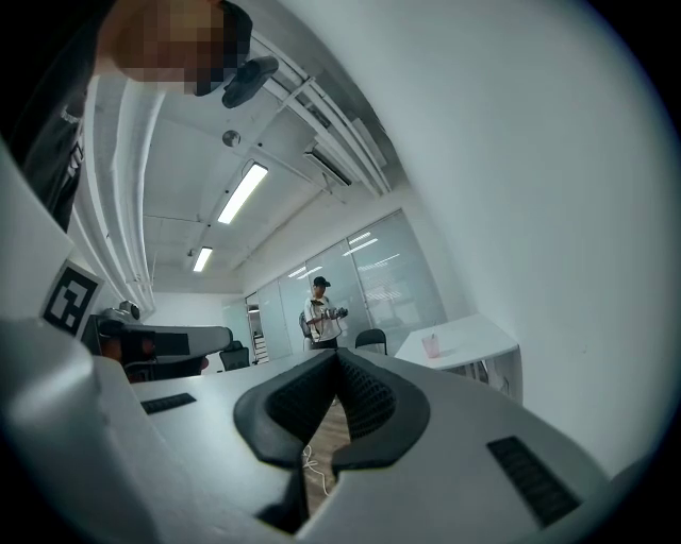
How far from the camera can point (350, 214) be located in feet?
8.993

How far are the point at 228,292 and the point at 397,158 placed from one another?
18.196 ft

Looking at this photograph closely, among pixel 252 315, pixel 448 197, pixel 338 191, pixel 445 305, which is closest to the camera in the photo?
pixel 448 197

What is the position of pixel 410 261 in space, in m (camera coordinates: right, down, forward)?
(1.022, -0.133, 2.157)

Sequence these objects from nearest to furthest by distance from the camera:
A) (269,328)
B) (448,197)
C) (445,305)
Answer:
(448,197) < (445,305) < (269,328)

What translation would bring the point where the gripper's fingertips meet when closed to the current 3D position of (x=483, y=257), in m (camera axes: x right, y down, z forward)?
(0.754, -0.123, 0.552)

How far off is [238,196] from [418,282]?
8.610ft

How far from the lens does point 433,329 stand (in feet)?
3.630

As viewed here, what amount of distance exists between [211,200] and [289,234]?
71.74 inches

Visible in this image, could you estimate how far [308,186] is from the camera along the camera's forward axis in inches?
107.60

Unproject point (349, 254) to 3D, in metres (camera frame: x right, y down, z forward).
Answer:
(0.201, -0.288, 2.723)

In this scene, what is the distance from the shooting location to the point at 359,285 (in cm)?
258.9

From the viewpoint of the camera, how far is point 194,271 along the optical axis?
149.68 inches

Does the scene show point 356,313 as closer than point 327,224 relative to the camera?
Yes

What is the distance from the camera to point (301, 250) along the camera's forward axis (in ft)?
11.083

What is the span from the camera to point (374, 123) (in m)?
1.670

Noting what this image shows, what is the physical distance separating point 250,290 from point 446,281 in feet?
16.086

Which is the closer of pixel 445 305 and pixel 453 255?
pixel 453 255

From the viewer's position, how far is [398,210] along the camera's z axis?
227.7cm

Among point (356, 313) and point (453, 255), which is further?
point (356, 313)

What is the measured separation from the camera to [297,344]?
329.4 centimetres

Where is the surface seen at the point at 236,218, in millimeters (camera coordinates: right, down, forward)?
(-2052, -1081, 2884)

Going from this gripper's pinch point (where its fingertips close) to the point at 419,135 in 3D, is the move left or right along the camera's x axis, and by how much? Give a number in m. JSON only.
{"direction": "right", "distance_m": 0.429}

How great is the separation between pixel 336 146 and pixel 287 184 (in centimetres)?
140.1

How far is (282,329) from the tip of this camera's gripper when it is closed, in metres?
3.968

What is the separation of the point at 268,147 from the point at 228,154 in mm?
547

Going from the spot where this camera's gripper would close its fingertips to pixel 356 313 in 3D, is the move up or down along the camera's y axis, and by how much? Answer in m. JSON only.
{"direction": "down", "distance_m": 0.649}
